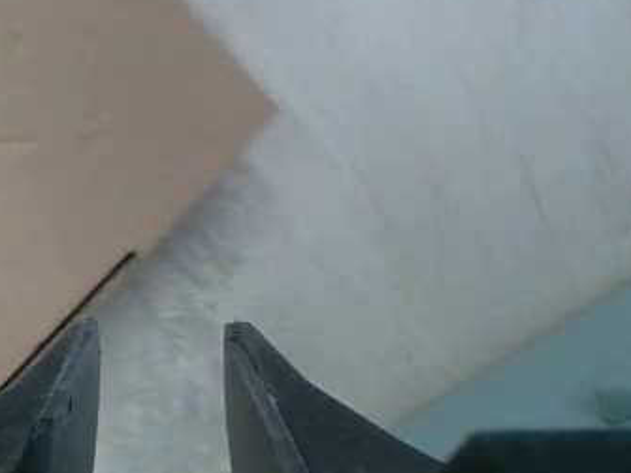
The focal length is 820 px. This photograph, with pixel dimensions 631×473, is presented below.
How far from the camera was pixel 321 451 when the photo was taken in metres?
0.085

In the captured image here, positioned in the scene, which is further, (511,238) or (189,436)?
(511,238)

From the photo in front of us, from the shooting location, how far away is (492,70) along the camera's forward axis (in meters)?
0.356

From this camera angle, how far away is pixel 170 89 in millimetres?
223

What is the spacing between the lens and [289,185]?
12.29 inches

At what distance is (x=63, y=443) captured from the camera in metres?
0.090

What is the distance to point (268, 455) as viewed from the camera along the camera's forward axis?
85mm

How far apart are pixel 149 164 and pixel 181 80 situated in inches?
1.02

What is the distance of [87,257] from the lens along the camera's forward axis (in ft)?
0.699

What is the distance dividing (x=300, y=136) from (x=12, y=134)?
0.436 ft

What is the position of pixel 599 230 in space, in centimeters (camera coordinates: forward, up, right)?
(38.5, 0.4, 12.2)

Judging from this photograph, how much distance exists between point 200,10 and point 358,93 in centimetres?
7.2

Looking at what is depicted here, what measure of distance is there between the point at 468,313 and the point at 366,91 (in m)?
0.100

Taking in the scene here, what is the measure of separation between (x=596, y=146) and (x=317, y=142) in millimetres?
138

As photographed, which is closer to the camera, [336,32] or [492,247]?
[336,32]

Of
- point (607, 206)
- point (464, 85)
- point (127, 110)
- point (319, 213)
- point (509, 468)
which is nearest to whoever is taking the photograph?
point (509, 468)

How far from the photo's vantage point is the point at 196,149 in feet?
0.747

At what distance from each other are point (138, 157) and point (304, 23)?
12.0 cm

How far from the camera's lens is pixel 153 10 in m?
0.220

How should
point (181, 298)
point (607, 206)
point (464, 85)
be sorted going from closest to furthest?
point (181, 298), point (464, 85), point (607, 206)

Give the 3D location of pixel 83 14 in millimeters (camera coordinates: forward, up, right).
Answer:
(211, 60, -62)

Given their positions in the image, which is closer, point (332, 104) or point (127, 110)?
point (127, 110)

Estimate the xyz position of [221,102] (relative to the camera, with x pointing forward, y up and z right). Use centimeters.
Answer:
(23.1, 3.8, -2.7)
